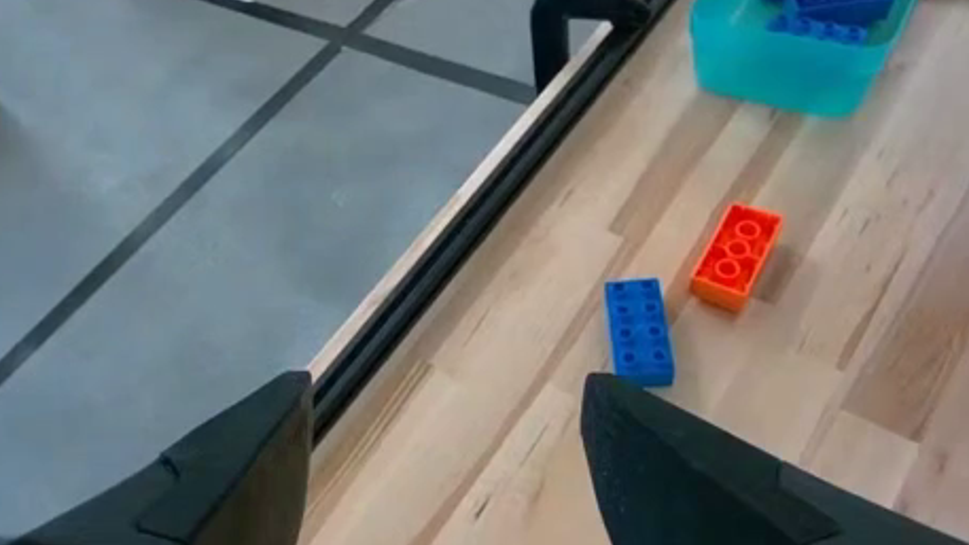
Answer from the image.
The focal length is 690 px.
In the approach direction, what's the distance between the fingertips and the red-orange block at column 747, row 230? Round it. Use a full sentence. The along-axis distance from the fingertips to the red-orange block at column 747, row 230 works out to 12 inches.
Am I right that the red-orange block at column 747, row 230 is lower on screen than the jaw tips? No.
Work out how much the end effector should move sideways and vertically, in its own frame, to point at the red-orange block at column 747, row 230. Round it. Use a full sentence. The alignment correction needed for the red-orange block at column 747, row 230 in the tool frame is 8 inches right and 2 inches down.
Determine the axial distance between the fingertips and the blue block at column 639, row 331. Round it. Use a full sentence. The along-axis distance from the fingertips to the blue block at column 639, row 331 works out to 10 inches.
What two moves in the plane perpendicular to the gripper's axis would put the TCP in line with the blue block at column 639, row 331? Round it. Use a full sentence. The sideways and vertical offset from the gripper's axis to the blue block at column 639, row 331 is 5 inches right and 4 inches down.
